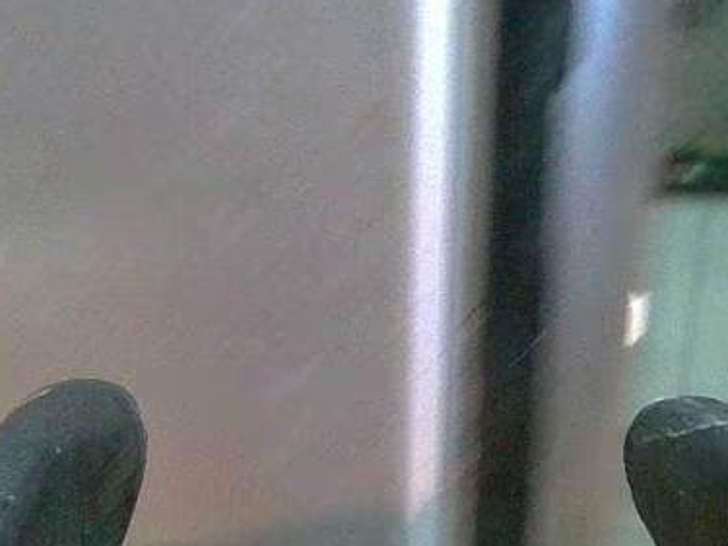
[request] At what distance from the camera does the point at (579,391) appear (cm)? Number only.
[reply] 14.8
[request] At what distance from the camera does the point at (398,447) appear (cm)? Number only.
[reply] 15.3
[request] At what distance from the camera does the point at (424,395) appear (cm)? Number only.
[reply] 14.9
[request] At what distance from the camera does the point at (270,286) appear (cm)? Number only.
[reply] 14.7
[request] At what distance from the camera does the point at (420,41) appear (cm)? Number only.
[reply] 13.2
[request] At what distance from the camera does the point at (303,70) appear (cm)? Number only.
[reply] 13.5
